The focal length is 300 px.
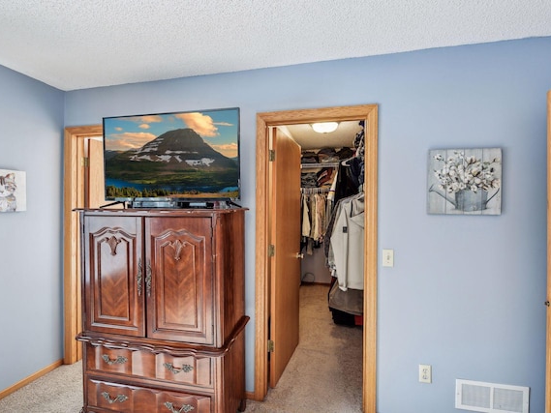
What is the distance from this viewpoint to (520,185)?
1.76 m

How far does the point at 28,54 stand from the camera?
204cm

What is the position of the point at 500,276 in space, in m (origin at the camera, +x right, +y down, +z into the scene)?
(1.37, 0.43, 1.80)

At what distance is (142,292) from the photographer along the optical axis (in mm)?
1871

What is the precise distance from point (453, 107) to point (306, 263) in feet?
12.9

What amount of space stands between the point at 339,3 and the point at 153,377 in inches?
92.2

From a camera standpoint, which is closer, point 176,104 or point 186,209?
point 186,209

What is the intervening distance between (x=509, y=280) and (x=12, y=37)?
10.9 feet

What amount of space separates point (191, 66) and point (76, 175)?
1.48 metres

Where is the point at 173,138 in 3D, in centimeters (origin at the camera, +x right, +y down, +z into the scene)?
(-67, -45, 202)

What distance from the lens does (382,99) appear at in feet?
6.50

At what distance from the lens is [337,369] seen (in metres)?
2.59

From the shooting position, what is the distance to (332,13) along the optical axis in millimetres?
1561

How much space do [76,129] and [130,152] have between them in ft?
3.09

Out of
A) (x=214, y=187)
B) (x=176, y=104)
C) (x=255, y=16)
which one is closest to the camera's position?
(x=255, y=16)

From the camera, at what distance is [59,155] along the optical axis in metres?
2.67

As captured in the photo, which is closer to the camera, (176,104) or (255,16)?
(255,16)

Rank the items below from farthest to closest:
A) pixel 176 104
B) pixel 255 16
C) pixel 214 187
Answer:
pixel 176 104 > pixel 214 187 > pixel 255 16

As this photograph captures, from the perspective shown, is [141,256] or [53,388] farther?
[53,388]

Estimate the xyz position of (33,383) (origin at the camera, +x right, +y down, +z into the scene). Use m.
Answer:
(-1.89, 1.39, 2.40)

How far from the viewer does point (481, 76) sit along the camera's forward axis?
71.7 inches

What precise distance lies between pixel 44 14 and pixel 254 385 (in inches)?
103

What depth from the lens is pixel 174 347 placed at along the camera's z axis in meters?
1.81
